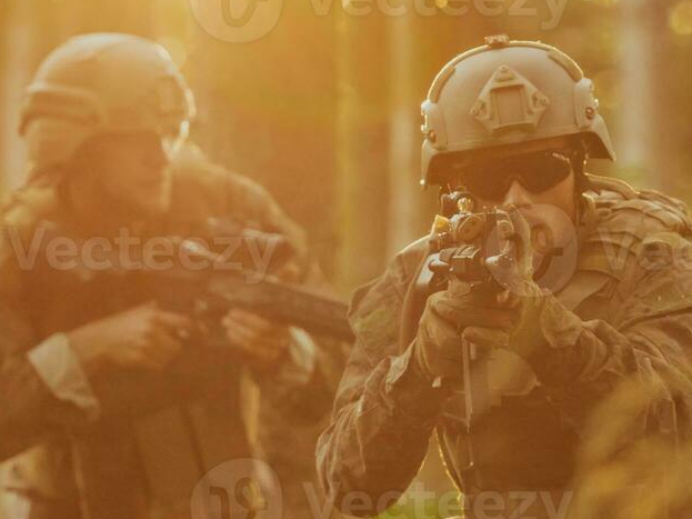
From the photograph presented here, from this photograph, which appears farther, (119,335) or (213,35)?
(213,35)

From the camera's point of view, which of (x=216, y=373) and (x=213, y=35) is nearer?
(x=216, y=373)

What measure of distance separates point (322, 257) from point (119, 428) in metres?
2.48

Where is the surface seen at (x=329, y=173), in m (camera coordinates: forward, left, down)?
(14.53, 0.06, -0.32)

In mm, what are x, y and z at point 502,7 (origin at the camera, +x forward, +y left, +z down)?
(22128, -892, -1436)

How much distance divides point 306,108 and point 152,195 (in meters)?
2.41

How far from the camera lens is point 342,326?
441 inches

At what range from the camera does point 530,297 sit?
7366 millimetres

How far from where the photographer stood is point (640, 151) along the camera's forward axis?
2598 centimetres

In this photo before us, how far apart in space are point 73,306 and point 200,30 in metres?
2.46

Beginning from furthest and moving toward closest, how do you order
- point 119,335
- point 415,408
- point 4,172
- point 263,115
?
1. point 4,172
2. point 263,115
3. point 119,335
4. point 415,408

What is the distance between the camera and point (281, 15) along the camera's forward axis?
14.4 m

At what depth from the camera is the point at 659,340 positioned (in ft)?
26.3

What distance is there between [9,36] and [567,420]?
75.9ft

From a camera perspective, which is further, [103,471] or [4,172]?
[4,172]

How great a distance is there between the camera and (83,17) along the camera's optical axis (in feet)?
62.9

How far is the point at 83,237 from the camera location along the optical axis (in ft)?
39.8

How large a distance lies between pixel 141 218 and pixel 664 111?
14.1m

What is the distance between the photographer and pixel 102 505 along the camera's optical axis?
12067 mm

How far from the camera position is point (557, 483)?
27.5 ft

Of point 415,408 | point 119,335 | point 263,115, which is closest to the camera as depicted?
point 415,408

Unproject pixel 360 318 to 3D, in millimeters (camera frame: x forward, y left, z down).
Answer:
(8898, -33, 135)

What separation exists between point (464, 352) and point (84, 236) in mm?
4516
